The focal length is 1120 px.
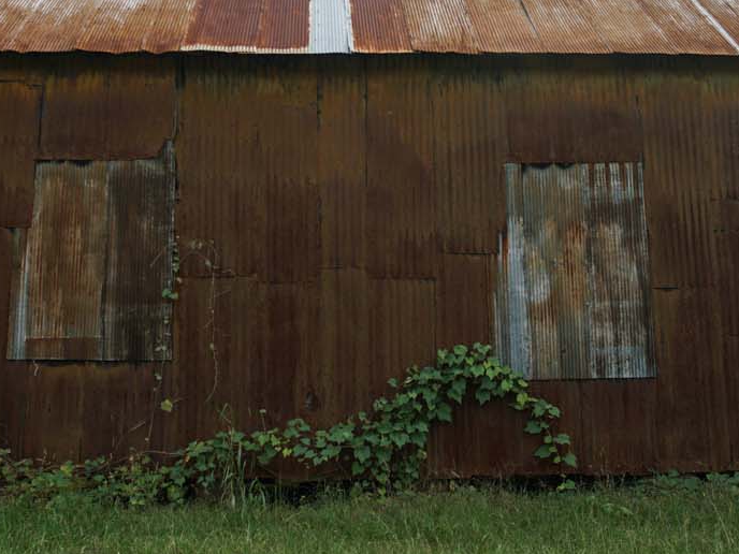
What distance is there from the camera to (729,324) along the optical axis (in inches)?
407

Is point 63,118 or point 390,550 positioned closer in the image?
point 390,550

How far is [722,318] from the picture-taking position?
1033 cm

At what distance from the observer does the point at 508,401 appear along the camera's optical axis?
1014 centimetres

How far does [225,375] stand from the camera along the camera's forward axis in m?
10.0

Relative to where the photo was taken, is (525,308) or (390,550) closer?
(390,550)

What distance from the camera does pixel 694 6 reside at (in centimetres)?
1145

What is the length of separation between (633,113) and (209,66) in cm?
401

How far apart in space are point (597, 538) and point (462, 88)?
4353 millimetres

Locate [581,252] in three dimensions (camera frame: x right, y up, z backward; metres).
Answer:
(1.94, 0.23, -10.33)

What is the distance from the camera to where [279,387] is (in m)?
10.1

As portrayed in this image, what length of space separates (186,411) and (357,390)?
150 centimetres

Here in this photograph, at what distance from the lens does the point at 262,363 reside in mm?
10069

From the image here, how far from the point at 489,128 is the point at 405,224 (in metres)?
1.21

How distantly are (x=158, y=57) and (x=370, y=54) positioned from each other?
1.98m

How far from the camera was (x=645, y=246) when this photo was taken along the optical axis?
10.4 meters

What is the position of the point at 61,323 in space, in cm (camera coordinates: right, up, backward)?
(-271, -39, -1002)

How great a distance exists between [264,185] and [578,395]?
3.38 meters

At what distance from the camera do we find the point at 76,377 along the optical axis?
32.8 ft

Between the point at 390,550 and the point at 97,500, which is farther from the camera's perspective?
the point at 97,500

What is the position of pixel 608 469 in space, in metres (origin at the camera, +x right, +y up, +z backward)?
(2.09, -1.66, -10.10)
